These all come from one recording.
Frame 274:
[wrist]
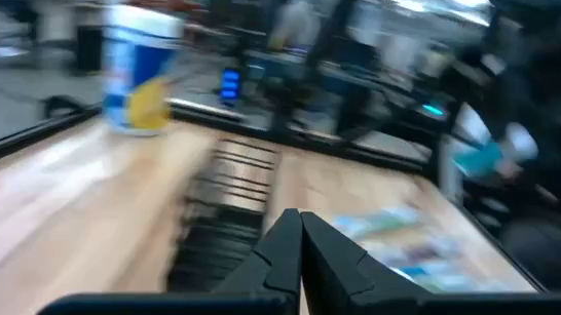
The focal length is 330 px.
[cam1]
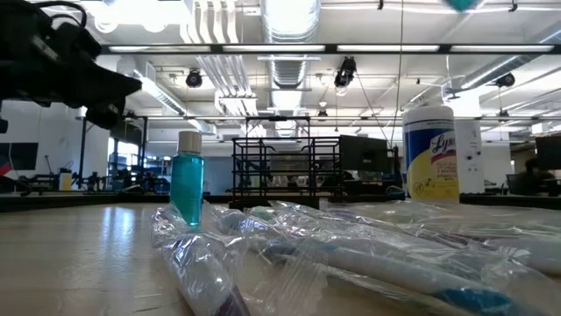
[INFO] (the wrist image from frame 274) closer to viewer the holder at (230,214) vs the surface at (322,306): the surface at (322,306)
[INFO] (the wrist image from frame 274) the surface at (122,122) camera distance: 59 centimeters
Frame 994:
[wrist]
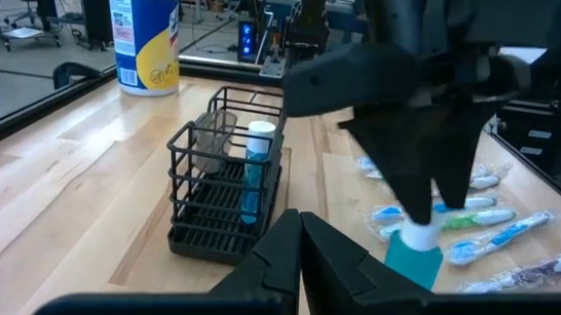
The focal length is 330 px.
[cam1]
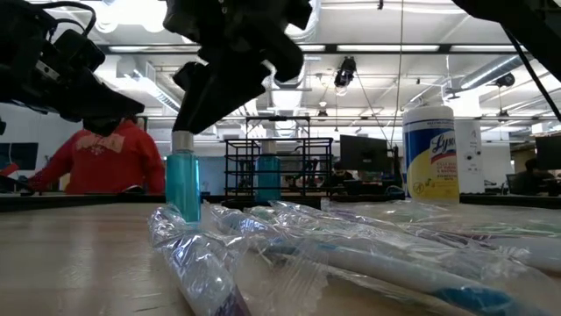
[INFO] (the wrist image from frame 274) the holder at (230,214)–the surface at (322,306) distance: 37 centimeters
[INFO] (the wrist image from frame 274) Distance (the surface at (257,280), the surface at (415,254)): 46 centimeters
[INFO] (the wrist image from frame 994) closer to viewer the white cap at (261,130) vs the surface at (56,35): the white cap at (261,130)
